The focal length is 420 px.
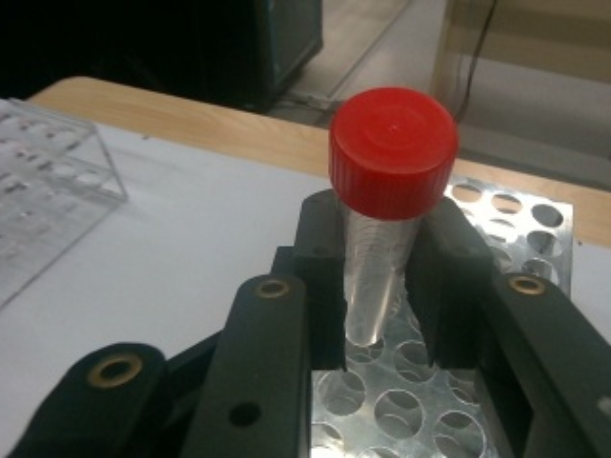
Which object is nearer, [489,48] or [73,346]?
[73,346]

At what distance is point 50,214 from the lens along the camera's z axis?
12.16 inches

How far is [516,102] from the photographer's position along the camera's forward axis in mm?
1747

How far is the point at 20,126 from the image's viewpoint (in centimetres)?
30.8

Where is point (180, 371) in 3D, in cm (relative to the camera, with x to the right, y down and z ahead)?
(-2.0, 2.3, 6.9)

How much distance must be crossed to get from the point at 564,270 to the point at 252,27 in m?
1.403

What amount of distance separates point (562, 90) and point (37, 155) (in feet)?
6.990

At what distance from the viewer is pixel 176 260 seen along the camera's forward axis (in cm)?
31.2

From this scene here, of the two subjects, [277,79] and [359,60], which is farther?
[359,60]

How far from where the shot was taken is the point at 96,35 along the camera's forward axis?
131.3cm

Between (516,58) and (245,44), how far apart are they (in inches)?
34.92

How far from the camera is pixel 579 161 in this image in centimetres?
144.5

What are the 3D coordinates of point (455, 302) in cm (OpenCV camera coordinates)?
(2.8, 1.4, 7.6)

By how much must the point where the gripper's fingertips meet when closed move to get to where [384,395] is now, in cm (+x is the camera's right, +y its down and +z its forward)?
(1.2, 6.0, 5.1)

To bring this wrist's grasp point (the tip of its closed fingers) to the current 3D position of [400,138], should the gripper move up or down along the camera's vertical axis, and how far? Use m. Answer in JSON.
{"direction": "up", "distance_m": 0.019}

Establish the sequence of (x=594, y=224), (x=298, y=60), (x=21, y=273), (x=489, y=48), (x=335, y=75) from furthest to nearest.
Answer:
(x=335, y=75), (x=298, y=60), (x=489, y=48), (x=594, y=224), (x=21, y=273)

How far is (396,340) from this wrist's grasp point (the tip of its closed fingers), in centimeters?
8.2

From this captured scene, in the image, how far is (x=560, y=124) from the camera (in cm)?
161.4

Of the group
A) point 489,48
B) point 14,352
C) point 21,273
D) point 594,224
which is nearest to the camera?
point 14,352

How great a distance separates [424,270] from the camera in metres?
0.084

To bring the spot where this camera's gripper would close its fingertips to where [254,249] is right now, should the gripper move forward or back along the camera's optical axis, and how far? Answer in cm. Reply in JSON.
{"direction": "forward", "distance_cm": 20.5}

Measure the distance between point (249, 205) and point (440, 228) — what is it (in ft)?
0.912

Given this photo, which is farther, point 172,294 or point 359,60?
point 359,60

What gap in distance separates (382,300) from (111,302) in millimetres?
242

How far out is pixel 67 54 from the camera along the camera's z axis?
49.75 inches

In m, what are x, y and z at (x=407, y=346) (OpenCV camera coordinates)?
(0.044, 0.051, 0.176)

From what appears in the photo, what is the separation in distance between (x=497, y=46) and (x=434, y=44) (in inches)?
41.62
